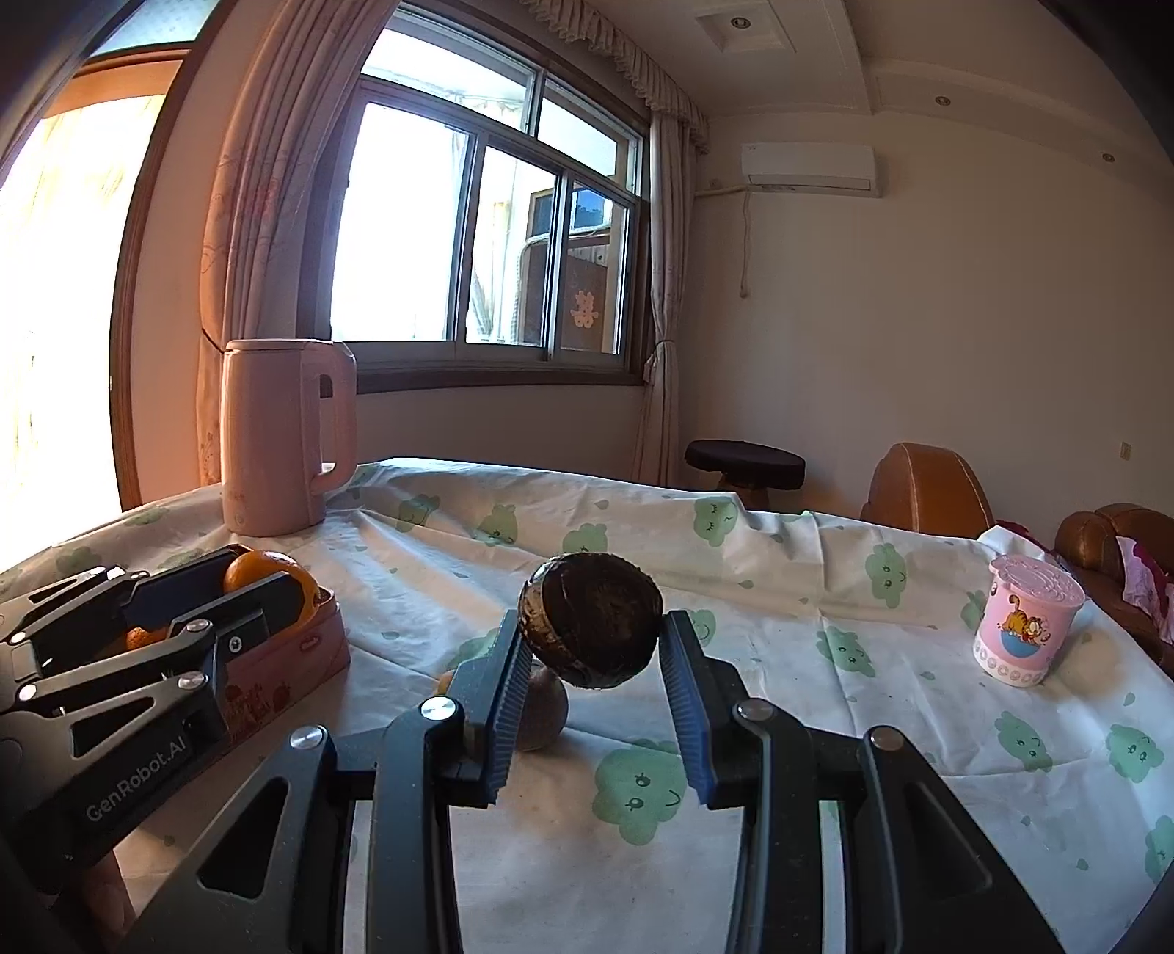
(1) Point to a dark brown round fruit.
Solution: x=591, y=621
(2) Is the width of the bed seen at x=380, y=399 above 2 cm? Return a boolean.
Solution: I can't spot any bed.
